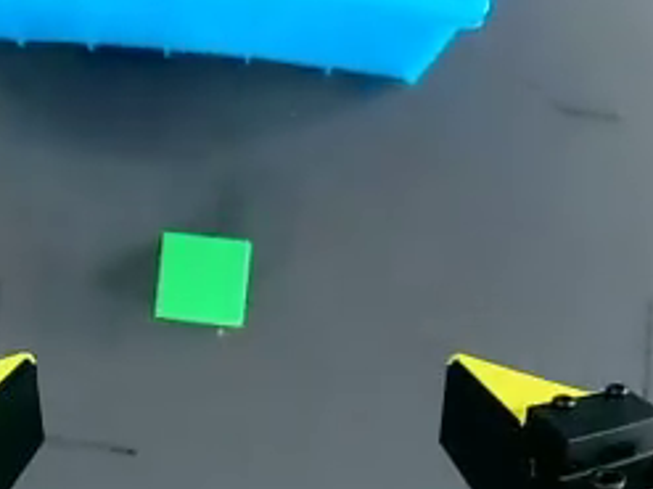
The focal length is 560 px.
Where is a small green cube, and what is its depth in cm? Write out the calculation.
Position in the image: (204, 270)
Edge pixels: (160, 275), (247, 285)
Apparent size = √((247 - 160)² + (285 - 275)²) = 88 px
Real size ≈ 3.0 cm
Depth = focal length × real size / apparent size = 560 × 3.0 / 88 = 19.1 cm
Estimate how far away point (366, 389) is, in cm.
20.6
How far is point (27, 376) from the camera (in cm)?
9.6
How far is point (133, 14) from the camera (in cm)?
20.1
